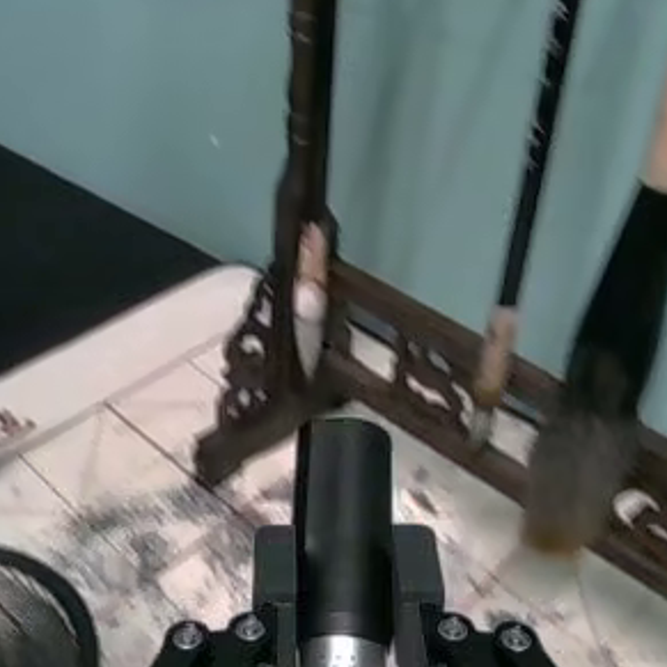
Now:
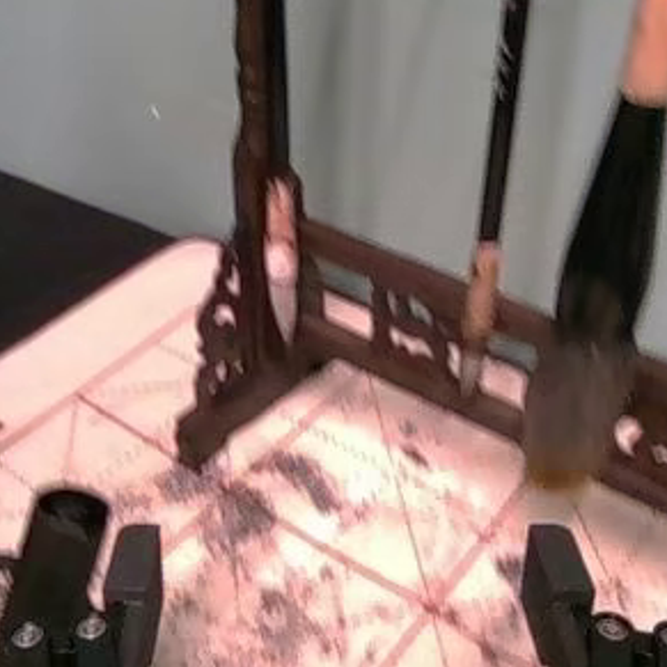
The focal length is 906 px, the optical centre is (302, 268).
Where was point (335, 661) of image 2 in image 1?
out of view
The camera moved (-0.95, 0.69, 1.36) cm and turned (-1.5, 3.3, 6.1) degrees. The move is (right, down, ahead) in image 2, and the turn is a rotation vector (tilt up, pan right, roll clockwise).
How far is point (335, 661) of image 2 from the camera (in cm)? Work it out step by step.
In image 1: out of view, so can't triangulate
Depth by eye ≈ 32.6 cm
